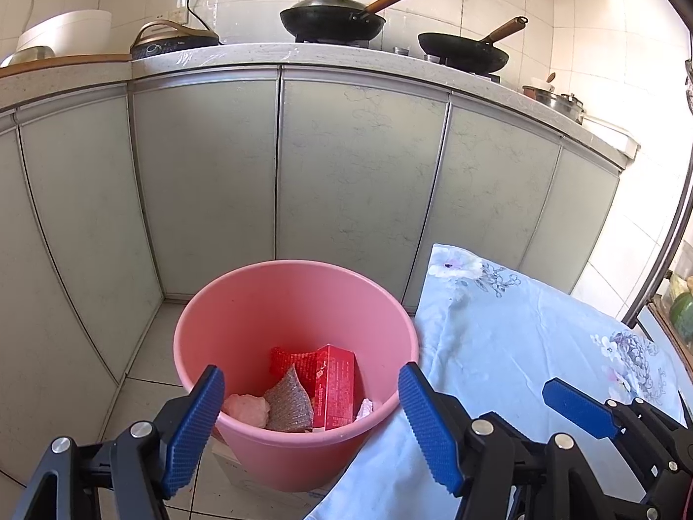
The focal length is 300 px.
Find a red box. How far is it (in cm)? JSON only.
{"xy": [334, 399], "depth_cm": 33.6}
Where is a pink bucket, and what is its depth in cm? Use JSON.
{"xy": [298, 306], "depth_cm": 38.0}
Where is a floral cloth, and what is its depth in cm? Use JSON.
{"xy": [495, 333], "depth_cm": 29.8}
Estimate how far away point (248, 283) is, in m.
0.34
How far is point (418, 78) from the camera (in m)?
0.53
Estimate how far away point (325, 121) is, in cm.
61.1
